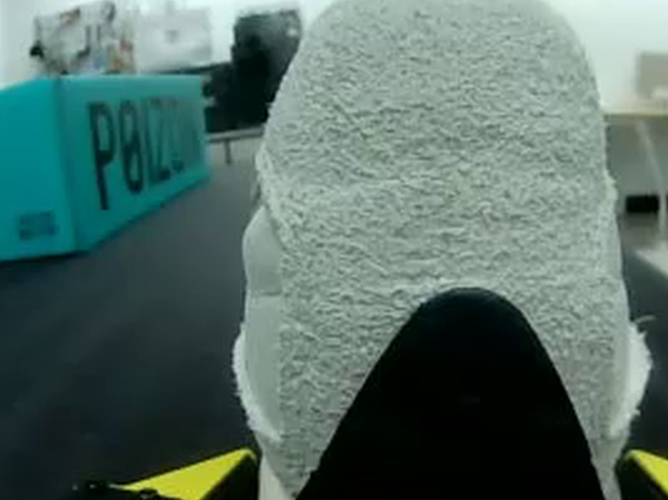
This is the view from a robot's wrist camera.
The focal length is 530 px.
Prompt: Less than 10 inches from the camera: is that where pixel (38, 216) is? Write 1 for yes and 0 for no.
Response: 0

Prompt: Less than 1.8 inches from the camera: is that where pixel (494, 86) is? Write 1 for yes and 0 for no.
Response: 0

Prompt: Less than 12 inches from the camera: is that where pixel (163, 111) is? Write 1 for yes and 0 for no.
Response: 0

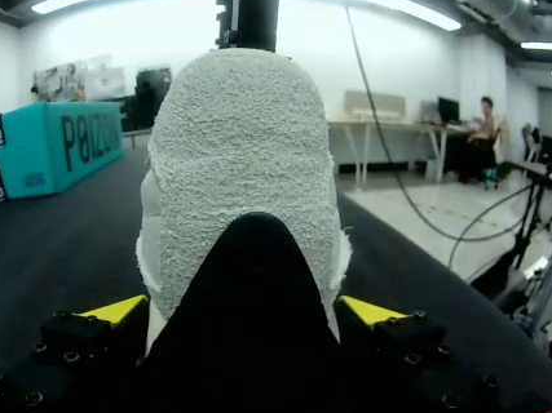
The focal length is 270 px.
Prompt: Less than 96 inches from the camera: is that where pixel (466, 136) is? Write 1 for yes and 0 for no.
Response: 0

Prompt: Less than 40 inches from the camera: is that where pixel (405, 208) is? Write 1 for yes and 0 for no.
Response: 0

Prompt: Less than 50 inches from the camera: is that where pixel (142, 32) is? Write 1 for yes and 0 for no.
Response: 0

